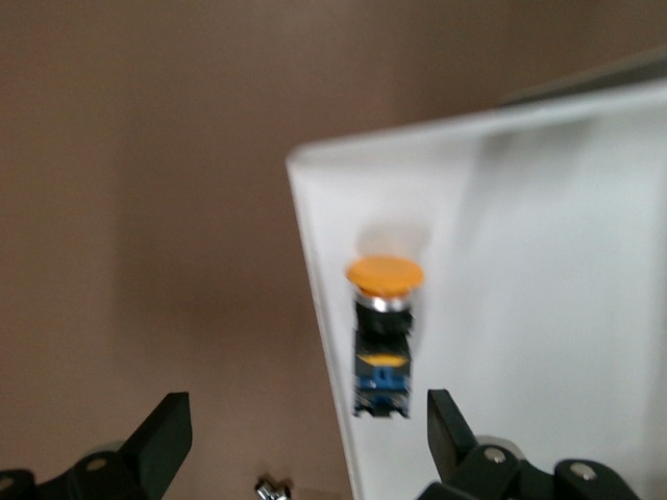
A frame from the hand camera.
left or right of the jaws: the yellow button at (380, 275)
right
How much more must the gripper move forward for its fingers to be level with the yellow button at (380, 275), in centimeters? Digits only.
8.7
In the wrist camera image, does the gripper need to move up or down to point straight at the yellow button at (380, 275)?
up
